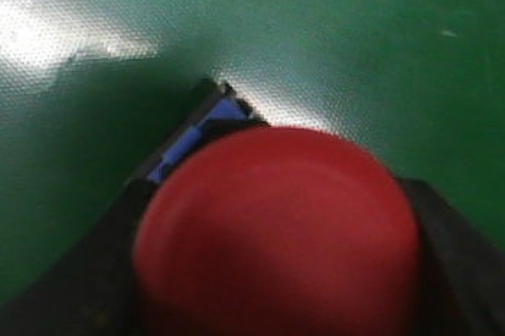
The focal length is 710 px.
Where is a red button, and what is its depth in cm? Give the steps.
Location: (276, 251)
Edge pixels: (137, 276), (416, 276)
Span in pixels = 416 - 137 = 279 px
Real span ≈ 3.9 cm
Distance from the camera = focal length × real span / span in pixels = 710 × 3.9 / 279 = 9.9 cm
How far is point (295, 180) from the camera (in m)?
0.098
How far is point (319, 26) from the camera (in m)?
0.172
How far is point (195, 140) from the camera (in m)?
0.151
